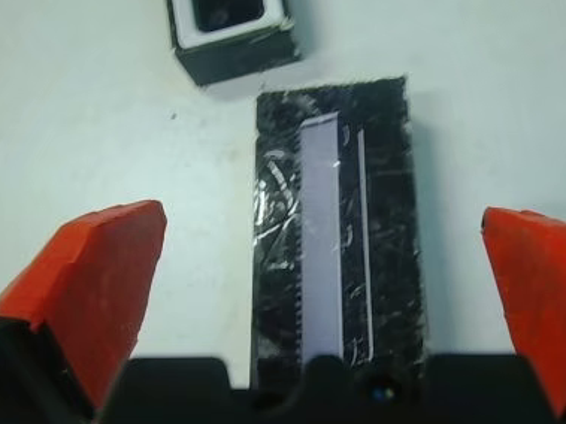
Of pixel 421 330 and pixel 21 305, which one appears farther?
pixel 421 330

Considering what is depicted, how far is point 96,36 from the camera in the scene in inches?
9.10

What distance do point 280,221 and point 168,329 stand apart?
0.211ft

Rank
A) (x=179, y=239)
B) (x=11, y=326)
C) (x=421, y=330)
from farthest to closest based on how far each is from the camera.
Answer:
1. (x=179, y=239)
2. (x=421, y=330)
3. (x=11, y=326)

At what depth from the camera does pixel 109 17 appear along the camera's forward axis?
0.767 feet

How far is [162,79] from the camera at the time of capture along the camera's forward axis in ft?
0.706

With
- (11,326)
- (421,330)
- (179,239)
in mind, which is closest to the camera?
(11,326)

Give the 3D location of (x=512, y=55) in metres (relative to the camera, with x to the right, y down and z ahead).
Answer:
(0.092, -0.063, 0.180)

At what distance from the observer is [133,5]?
0.766ft

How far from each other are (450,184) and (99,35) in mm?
178

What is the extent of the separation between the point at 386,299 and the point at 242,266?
0.209ft

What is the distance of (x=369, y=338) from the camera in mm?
131

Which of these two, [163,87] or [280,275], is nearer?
[280,275]

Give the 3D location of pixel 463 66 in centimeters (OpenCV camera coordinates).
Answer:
(7.3, -5.9, 18.3)

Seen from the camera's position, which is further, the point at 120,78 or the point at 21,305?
the point at 120,78

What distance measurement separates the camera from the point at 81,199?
0.202 m

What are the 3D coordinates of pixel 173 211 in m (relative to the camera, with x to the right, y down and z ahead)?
(-0.045, 0.000, 0.192)

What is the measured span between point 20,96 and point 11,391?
19.2 cm

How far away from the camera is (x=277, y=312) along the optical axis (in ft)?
0.463

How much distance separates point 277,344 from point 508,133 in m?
0.118

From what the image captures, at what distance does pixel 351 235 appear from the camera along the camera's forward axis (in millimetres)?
144

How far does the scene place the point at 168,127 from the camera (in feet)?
0.676

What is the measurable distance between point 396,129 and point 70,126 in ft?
0.486
